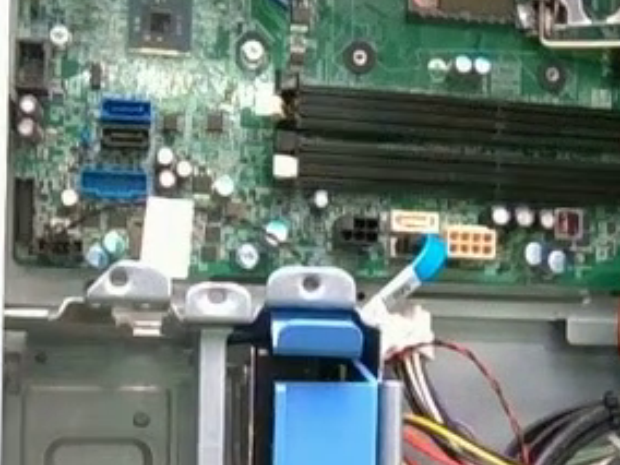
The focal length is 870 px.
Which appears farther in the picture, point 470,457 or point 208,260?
point 208,260

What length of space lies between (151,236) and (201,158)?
7.0 centimetres

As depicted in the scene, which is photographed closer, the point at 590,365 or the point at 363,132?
the point at 363,132

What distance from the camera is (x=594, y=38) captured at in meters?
0.338

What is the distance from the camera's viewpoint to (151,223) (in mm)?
246

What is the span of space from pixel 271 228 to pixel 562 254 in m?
0.109

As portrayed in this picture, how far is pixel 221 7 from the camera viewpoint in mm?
318

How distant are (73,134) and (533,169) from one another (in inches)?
6.52

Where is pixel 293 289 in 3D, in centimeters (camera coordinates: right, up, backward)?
(-0.3, -1.1, -16.5)

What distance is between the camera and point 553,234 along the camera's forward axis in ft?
1.076

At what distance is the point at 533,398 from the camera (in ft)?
1.096

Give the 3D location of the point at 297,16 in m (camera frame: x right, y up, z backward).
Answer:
(-0.004, 0.076, -0.321)

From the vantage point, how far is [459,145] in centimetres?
32.3

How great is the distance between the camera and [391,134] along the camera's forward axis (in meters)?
0.317

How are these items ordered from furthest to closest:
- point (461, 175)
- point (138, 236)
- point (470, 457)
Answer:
point (461, 175)
point (138, 236)
point (470, 457)

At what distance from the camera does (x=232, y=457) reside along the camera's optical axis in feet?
0.544

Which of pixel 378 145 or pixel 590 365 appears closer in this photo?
pixel 378 145

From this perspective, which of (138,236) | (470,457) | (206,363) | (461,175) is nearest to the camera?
(206,363)

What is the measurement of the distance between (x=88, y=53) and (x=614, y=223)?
0.670 feet

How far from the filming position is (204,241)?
0.303 m

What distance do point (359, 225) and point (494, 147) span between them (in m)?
0.060

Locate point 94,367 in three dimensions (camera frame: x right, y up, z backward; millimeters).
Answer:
(-77, -49, -307)

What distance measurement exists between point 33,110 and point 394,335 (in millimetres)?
146
